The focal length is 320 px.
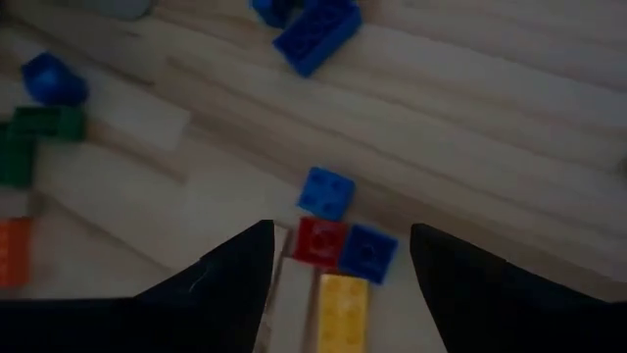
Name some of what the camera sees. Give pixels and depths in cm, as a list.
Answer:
- red brick (320, 240): 22.4 cm
- yellow brick (342, 309): 21.7 cm

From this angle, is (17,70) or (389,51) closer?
(389,51)

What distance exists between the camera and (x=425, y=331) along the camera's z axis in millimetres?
220

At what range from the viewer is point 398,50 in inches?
9.70

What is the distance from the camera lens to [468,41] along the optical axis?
0.233 m

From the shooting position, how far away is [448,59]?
0.774 ft

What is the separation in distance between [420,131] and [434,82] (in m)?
0.038

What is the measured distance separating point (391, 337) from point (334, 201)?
4.14 inches

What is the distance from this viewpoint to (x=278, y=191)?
0.259 metres

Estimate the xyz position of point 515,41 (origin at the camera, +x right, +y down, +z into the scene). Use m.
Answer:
(0.143, -0.098, 0.225)

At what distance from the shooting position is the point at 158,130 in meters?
0.296

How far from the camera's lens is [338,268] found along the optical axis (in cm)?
22.0

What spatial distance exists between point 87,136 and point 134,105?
0.204 ft

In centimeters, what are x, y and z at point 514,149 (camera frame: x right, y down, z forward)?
(13.7, -2.0, 21.8)

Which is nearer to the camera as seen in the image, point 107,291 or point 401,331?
point 401,331

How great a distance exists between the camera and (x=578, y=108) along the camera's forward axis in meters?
0.211

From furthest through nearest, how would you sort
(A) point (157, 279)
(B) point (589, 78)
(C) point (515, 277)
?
(A) point (157, 279) > (B) point (589, 78) > (C) point (515, 277)

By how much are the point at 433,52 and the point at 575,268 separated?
175mm
